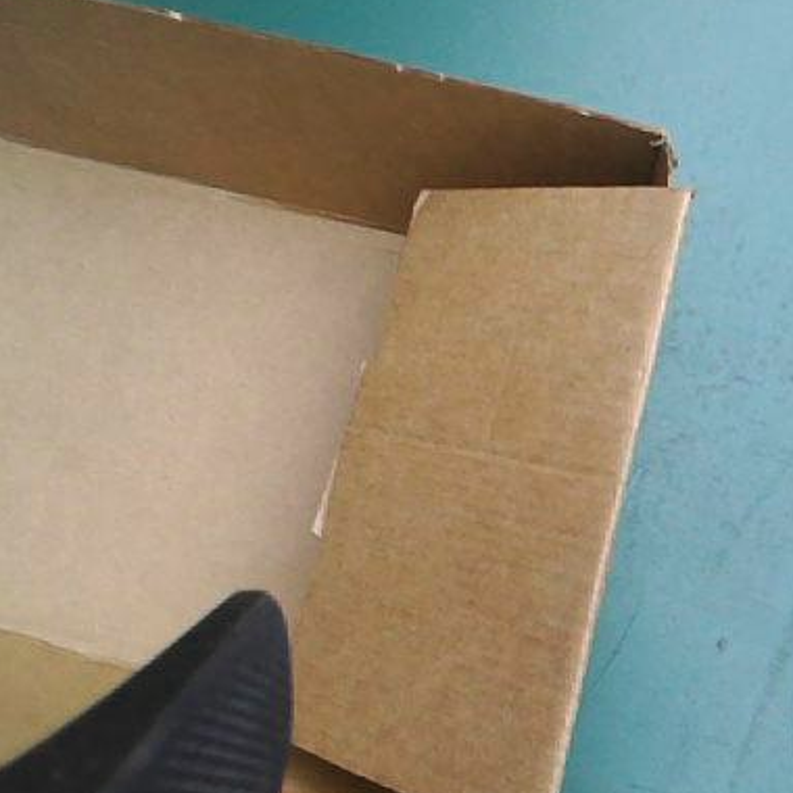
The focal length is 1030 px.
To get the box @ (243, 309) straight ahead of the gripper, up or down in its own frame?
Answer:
down
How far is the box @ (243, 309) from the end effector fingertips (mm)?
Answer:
285
